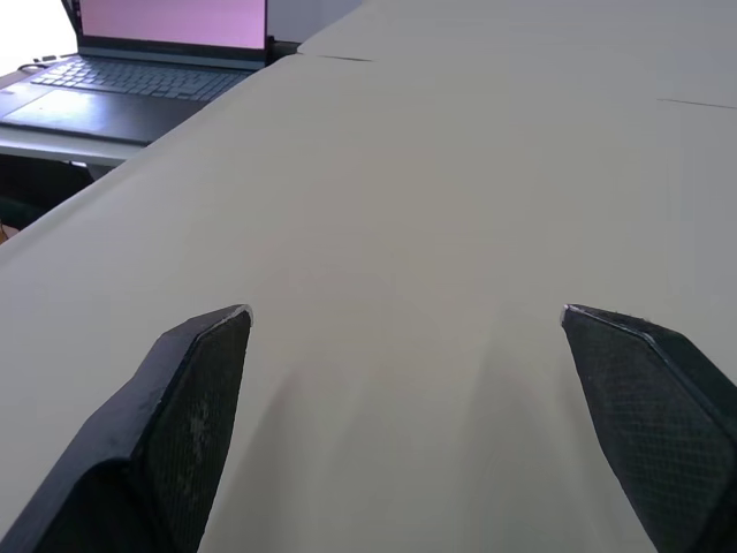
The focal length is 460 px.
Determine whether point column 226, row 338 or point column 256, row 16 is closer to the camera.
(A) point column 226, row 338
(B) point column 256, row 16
A
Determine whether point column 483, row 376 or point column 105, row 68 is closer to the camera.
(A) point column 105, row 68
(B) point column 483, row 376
B
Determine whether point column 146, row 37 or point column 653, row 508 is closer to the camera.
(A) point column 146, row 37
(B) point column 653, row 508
B
